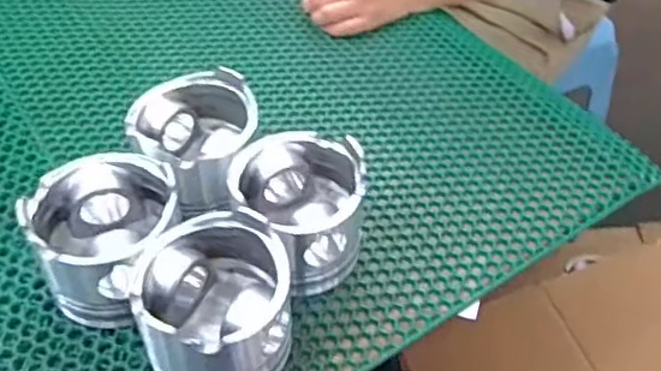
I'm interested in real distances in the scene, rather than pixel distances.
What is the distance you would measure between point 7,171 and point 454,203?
35.9 cm

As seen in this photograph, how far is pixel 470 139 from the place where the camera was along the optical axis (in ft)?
1.997

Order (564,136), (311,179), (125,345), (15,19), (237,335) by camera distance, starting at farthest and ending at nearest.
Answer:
(15,19) > (564,136) > (311,179) > (125,345) > (237,335)

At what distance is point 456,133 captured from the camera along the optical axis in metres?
0.612

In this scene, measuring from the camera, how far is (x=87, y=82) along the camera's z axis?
0.662 metres

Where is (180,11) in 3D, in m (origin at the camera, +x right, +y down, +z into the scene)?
(-0.154, -0.181, 0.734)

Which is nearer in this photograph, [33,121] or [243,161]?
[243,161]

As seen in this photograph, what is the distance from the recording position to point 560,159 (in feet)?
1.946

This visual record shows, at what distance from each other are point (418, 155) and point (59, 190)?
0.282 meters

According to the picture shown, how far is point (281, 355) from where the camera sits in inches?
18.55

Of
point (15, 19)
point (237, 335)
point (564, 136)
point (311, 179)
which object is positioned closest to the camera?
point (237, 335)

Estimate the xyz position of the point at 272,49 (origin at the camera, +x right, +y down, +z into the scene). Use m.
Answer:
(-0.057, -0.134, 0.688)

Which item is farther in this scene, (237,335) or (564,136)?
(564,136)

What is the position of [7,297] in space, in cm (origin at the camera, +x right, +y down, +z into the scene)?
(-22.0, 7.6, 50.3)

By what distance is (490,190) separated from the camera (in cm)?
57.2

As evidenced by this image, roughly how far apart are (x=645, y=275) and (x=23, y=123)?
767mm

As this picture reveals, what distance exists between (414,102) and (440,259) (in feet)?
0.560

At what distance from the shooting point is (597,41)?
1.051 metres

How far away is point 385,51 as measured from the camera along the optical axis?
0.682 metres

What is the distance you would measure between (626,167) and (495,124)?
0.120m

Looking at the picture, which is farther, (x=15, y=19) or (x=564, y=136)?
(x=15, y=19)

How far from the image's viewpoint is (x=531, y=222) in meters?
0.550

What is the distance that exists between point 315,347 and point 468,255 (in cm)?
13.8
